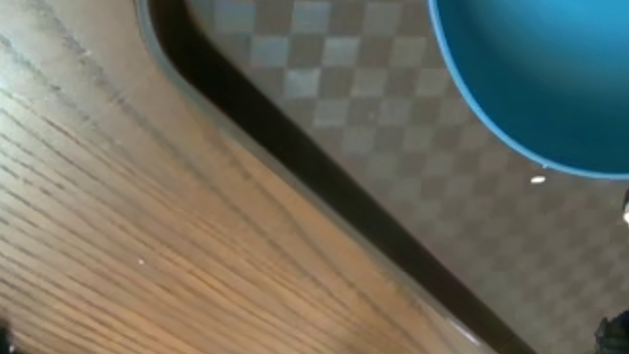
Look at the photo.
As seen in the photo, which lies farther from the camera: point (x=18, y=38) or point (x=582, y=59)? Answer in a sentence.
In terms of distance to the camera, between point (x=18, y=38) and point (x=582, y=59) the larger belongs to point (x=582, y=59).
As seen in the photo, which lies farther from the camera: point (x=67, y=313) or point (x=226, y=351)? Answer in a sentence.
In terms of distance to the camera, between point (x=67, y=313) and point (x=226, y=351) the larger belongs to point (x=226, y=351).
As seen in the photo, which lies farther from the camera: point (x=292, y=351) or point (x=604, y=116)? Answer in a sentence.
In terms of distance to the camera, between point (x=292, y=351) and point (x=604, y=116) the larger belongs to point (x=292, y=351).
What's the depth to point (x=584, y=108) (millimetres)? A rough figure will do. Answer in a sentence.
The photo places point (x=584, y=108) at a depth of 223mm.
